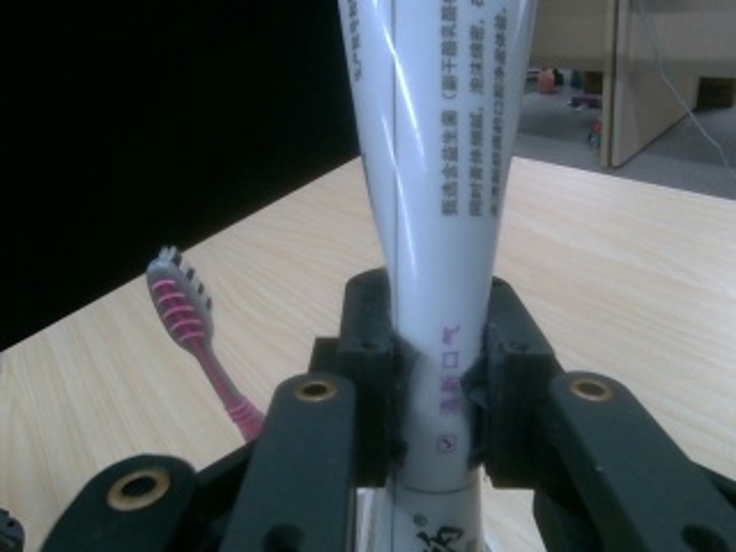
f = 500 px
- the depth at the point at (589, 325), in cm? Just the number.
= 33.3
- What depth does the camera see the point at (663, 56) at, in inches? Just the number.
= 57.9
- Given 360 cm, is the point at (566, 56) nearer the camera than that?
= yes
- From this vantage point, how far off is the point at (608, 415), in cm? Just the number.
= 6.5
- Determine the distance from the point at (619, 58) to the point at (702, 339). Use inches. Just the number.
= 59.8
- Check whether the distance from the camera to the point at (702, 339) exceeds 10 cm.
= yes
